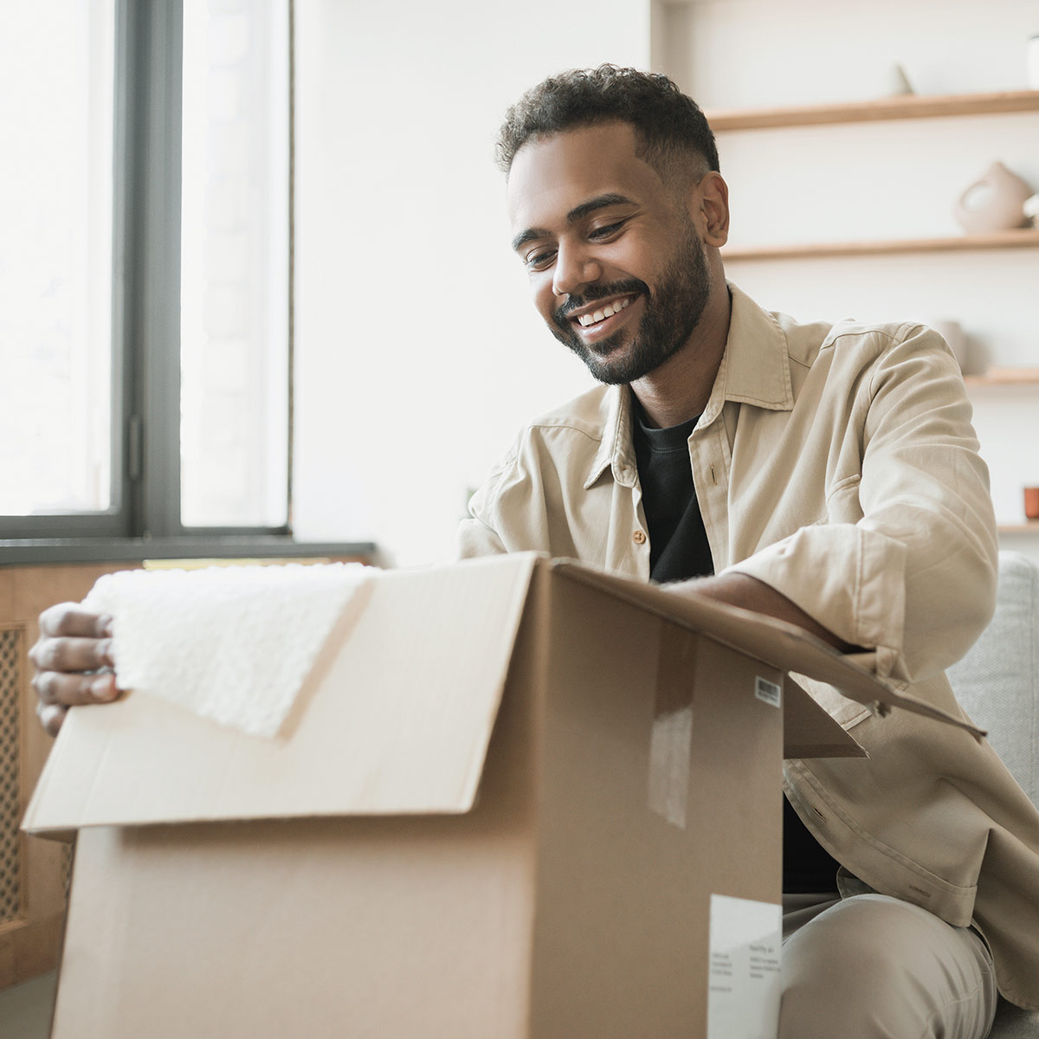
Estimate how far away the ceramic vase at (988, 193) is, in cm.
278.1
